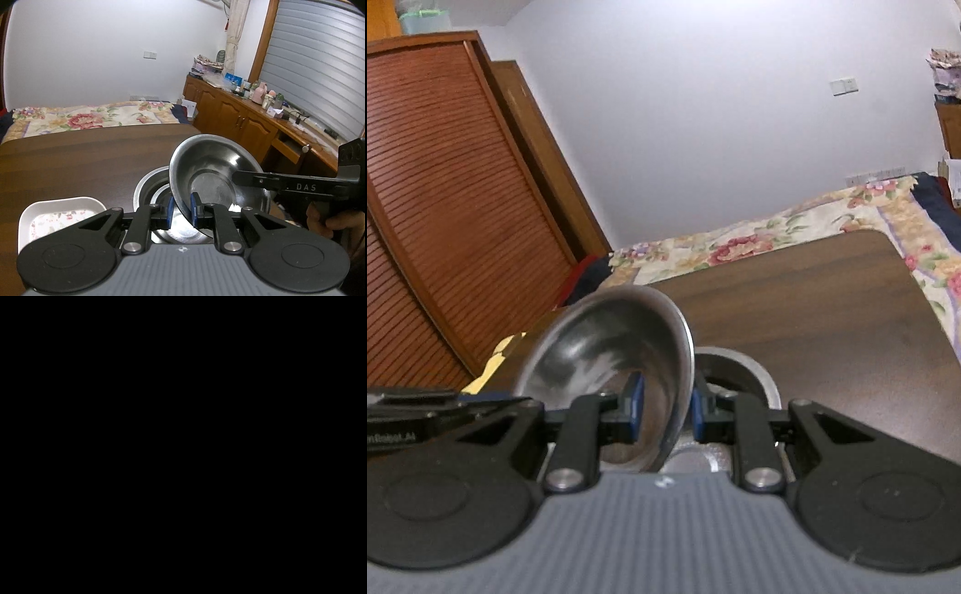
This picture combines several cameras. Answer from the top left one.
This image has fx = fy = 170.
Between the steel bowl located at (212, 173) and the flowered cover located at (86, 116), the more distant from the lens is the flowered cover.
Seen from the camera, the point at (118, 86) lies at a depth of 1.86 m.
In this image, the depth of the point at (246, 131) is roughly 1.44 m.
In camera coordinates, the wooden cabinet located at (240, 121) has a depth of 1.51 m.
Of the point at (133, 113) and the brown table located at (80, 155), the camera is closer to the brown table located at (80, 155).
